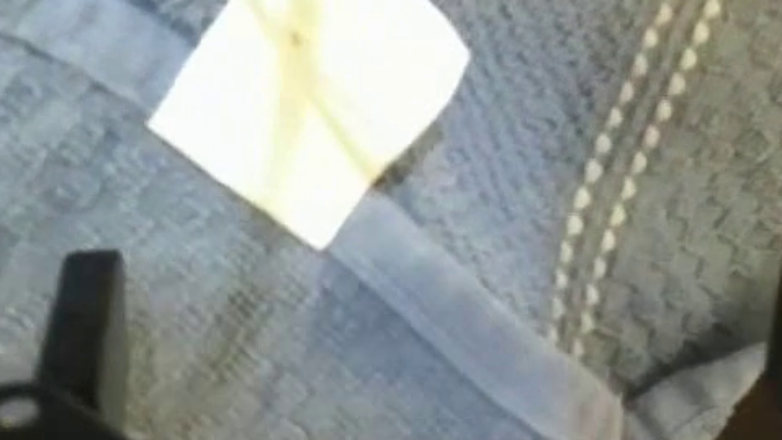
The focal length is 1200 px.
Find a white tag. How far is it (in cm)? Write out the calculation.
Position in the image: (318, 79)
Edge pixels: (225, 7), (407, 146)
Size in the image = √((407 - 225)² + (146 - 7)²) = 229 px
Real size ≈ 3.5 cm
Distance = focal length × real size / size in the image = 1200 × 3.5 / 229 = 18.3 cm
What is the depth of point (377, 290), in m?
0.198
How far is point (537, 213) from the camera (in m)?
0.226
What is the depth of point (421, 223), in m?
0.206
